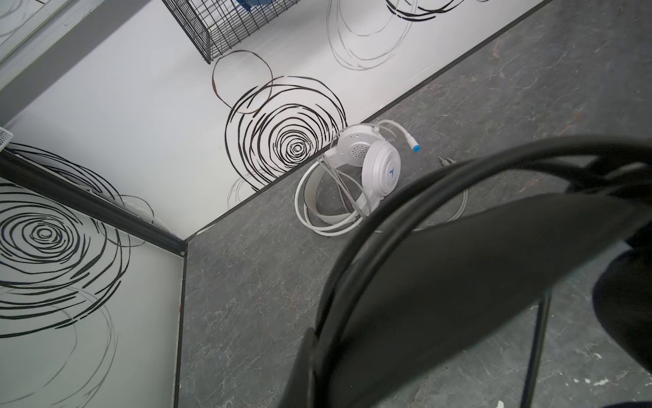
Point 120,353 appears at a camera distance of 43cm.
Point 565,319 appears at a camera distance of 26cm.
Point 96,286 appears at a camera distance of 45cm.
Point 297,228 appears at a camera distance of 49cm.
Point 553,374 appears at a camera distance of 25cm.
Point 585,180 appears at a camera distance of 8cm.
